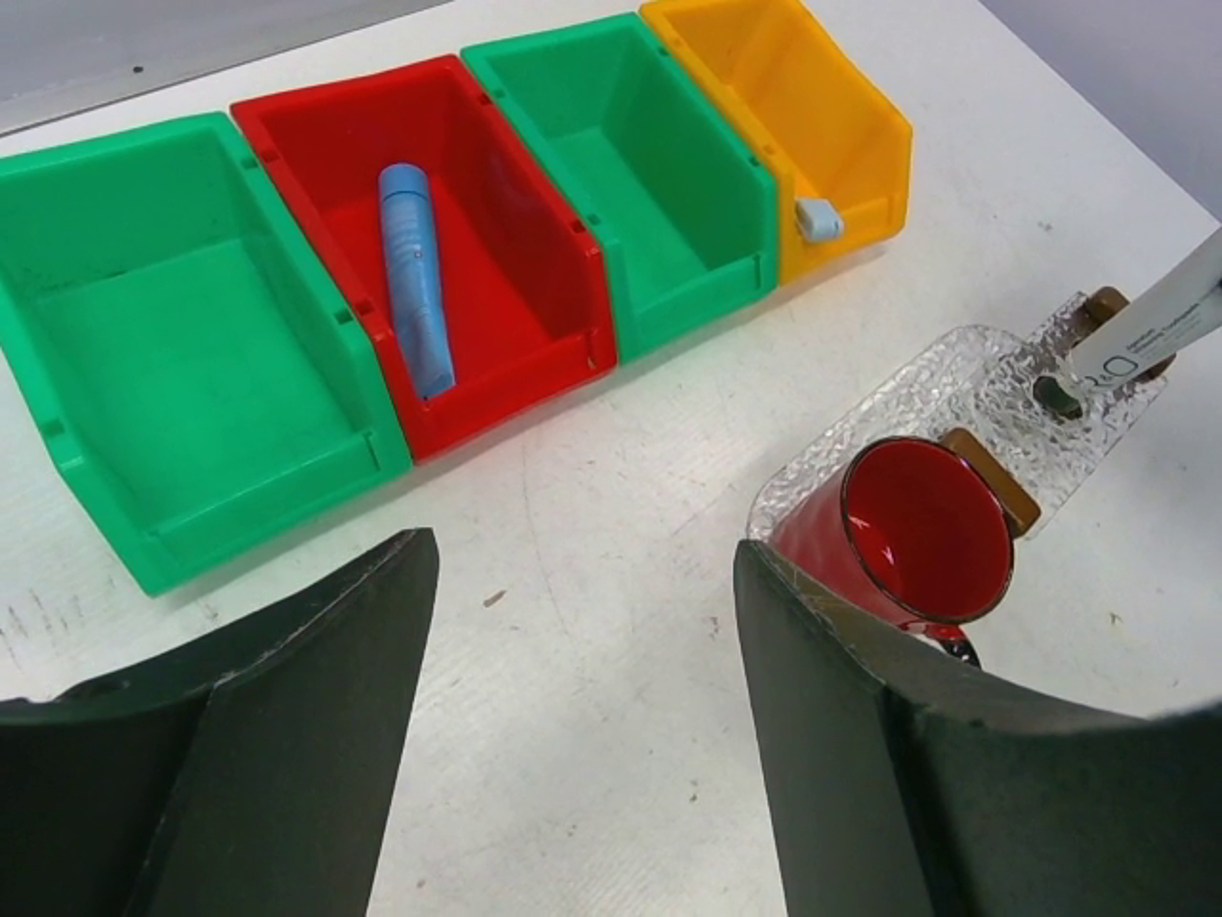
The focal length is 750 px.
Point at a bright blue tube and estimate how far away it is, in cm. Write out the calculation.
Position in the image: (409, 237)
Endpoints: (390, 284), (439, 277)
Apparent size = sqrt((439 - 390)^2 + (284 - 277)^2) = 49 px
True size: about 2.6 cm
Distance = focal length * true size / apparent size = 750 * 2.6 / 49 = 39.8 cm
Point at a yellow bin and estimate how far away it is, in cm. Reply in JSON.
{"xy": [829, 134], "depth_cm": 50.4}
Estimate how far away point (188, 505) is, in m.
0.34
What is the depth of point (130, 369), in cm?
35.9
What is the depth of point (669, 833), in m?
0.34
